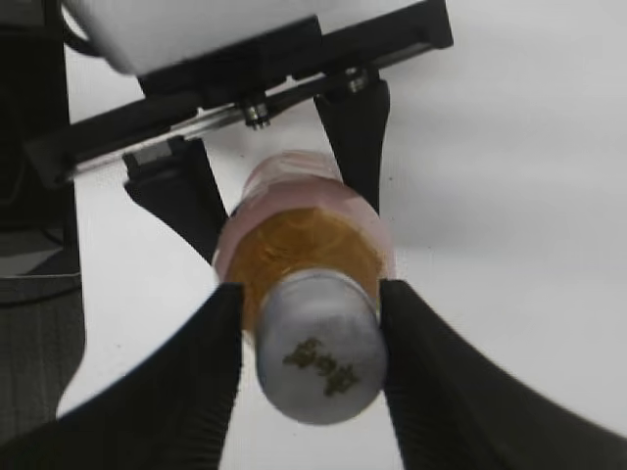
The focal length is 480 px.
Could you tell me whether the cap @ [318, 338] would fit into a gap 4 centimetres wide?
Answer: Yes.
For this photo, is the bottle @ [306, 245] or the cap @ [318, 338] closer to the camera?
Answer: The cap.
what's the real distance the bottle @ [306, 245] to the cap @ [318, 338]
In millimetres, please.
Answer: 38 millimetres.
